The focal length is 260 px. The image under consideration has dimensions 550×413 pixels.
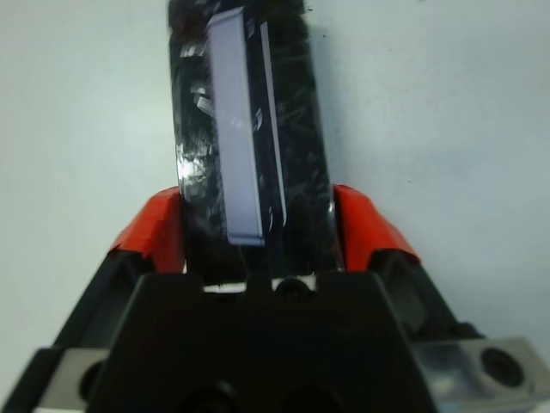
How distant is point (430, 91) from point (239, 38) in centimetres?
9.2

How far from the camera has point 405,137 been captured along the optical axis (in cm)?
12.5

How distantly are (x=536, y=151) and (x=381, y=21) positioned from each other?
0.311 ft

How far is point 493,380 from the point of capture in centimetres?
4.5

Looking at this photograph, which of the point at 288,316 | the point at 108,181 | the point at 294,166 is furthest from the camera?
the point at 108,181

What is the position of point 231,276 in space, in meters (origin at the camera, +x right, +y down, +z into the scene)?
(-0.011, 0.024, 0.102)

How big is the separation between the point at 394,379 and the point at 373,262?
4.5cm

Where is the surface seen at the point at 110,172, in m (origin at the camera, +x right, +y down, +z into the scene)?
(-0.090, -0.027, 0.156)

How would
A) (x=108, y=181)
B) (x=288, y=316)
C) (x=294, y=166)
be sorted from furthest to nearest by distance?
(x=108, y=181), (x=294, y=166), (x=288, y=316)

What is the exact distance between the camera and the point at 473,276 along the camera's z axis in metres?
0.119

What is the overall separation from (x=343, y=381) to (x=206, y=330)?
2.5 centimetres

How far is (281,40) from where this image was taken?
108 millimetres

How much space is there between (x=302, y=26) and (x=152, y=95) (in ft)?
0.297

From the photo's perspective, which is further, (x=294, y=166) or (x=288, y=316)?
(x=294, y=166)

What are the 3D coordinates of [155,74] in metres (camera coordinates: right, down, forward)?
(-0.060, -0.082, 0.150)

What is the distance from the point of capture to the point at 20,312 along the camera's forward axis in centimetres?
17.3

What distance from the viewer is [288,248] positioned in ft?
0.332

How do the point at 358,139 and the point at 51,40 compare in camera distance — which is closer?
the point at 358,139

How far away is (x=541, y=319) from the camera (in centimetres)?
11.3

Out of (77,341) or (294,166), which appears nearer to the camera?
(77,341)

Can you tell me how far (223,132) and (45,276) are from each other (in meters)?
0.158

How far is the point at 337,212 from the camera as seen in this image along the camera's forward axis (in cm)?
10.6

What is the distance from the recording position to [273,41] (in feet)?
0.353
